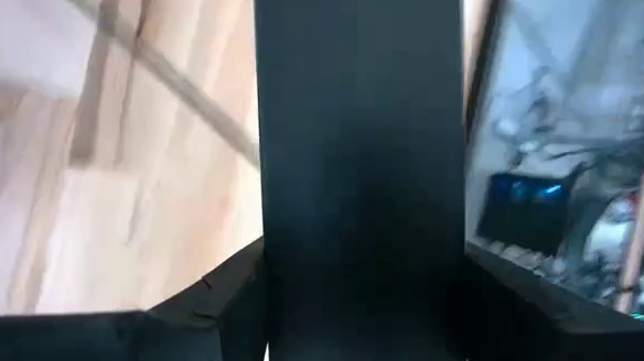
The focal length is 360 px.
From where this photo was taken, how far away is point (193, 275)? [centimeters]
About 21.7 centimeters.
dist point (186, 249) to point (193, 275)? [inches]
Somewhere around 0.7 inches.
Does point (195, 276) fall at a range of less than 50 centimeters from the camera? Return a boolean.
true
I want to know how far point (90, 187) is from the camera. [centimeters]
Looks like 17.3 centimeters.
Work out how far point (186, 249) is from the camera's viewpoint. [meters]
I'd say 0.212 meters.
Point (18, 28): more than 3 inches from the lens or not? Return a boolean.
true
